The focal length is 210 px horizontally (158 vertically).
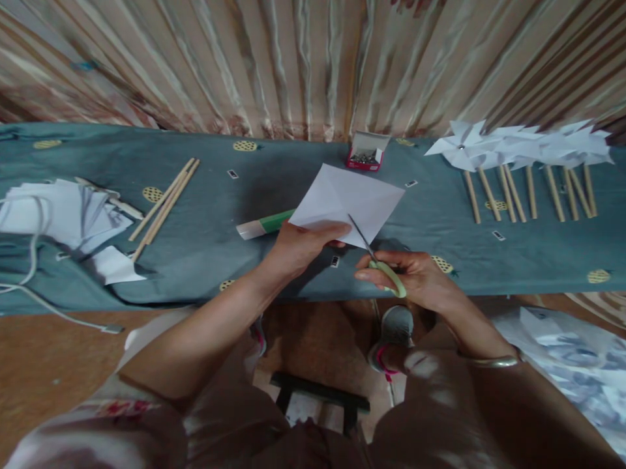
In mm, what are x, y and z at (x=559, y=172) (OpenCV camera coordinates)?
(456, -152, 375)

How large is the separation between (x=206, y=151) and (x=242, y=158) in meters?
0.062

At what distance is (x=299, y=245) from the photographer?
0.207 m

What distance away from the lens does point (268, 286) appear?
0.683 feet

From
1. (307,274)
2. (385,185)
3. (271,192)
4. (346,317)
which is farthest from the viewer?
(346,317)

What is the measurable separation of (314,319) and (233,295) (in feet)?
1.842

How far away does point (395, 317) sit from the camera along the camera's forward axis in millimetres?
643

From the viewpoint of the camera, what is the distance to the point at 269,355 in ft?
2.073

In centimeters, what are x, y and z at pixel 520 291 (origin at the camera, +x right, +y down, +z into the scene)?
(31.4, 11.5, 30.0)

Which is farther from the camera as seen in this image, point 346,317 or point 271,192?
point 346,317

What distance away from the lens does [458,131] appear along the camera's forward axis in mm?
370

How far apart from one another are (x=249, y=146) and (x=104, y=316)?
855 millimetres

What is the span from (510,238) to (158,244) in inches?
21.18

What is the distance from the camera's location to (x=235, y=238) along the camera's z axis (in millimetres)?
304

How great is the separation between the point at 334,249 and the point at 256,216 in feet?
0.449

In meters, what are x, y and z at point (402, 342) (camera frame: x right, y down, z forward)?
(0.248, 0.400, 0.558)

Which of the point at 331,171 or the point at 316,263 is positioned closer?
the point at 331,171

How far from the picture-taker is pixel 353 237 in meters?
0.242

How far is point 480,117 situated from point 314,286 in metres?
0.783

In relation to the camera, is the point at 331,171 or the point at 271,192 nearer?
the point at 331,171

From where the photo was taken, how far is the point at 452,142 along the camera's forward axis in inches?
14.48

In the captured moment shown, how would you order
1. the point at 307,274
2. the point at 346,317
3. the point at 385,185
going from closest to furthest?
the point at 385,185 → the point at 307,274 → the point at 346,317

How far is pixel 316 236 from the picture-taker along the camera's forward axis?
0.207 metres
